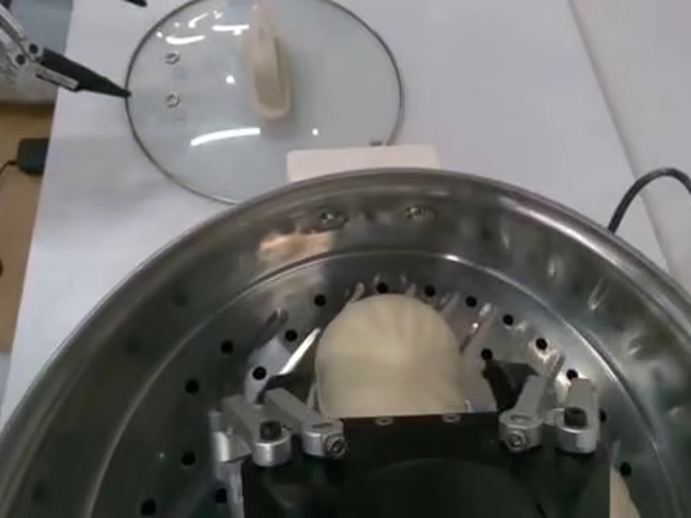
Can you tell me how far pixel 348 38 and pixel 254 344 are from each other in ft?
1.30

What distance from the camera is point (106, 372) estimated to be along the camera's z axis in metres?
0.19

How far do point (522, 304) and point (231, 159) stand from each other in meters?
0.31

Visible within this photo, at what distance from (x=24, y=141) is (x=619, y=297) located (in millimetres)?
1475

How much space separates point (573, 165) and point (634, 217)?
0.08 meters

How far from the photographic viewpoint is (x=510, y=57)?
535 millimetres

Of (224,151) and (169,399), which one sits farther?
(224,151)

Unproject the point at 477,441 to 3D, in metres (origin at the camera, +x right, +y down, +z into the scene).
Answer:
(0.044, 0.060, 0.148)

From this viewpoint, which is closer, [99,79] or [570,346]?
[570,346]

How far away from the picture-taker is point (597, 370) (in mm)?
240

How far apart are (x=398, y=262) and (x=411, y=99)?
0.30 metres

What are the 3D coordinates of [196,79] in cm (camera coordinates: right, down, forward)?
(-15.0, -18.1, 48.2)

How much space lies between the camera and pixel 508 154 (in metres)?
0.48

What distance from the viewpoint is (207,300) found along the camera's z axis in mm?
224

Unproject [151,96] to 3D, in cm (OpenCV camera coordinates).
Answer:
(-19.2, -16.1, 47.6)

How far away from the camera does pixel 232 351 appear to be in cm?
24.0

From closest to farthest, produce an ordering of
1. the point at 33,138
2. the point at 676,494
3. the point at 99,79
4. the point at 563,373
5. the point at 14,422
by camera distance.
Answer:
the point at 14,422
the point at 676,494
the point at 563,373
the point at 99,79
the point at 33,138

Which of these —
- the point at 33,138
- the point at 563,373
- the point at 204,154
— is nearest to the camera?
the point at 563,373

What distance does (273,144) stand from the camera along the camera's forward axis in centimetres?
45.5

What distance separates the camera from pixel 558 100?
517mm

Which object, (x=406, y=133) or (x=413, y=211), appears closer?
(x=413, y=211)

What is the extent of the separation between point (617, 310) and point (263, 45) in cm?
39.7

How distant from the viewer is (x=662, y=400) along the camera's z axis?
0.673ft
